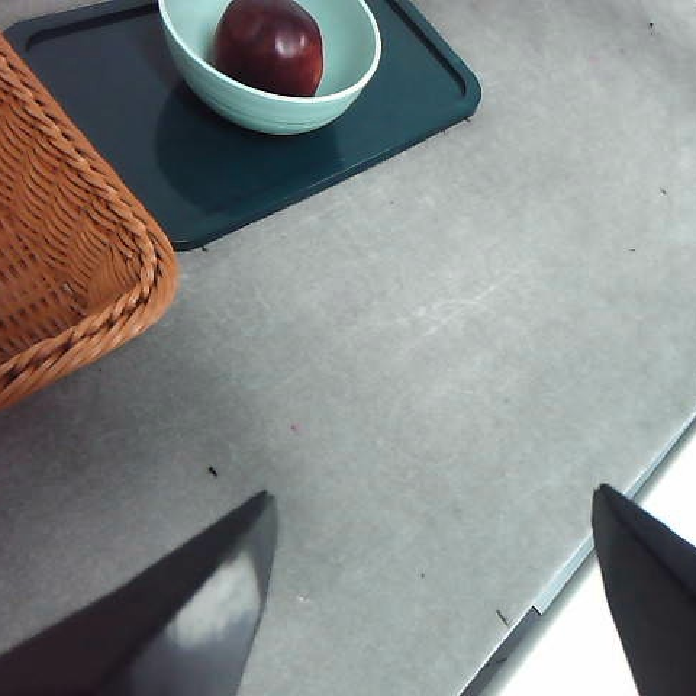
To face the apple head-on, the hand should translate 9.2 centimeters to the left and 10.2 centimeters up.
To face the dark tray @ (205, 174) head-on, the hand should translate 13.1 centimeters to the left and 3.3 centimeters up.
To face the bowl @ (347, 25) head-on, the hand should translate 5.6 centimeters to the left and 11.4 centimeters up.
